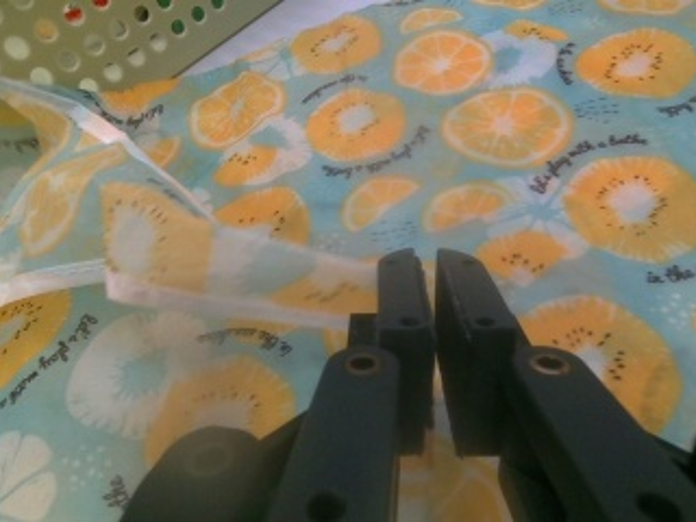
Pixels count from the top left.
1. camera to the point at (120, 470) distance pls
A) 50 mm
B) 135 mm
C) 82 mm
B
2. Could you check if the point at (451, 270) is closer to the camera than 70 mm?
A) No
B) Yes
A
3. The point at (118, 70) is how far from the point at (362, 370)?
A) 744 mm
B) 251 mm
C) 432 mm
B
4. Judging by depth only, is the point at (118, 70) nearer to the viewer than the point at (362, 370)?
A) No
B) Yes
A
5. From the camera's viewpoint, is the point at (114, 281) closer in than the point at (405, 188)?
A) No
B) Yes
B
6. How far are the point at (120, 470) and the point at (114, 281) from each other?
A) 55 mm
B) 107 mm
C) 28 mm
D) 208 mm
A
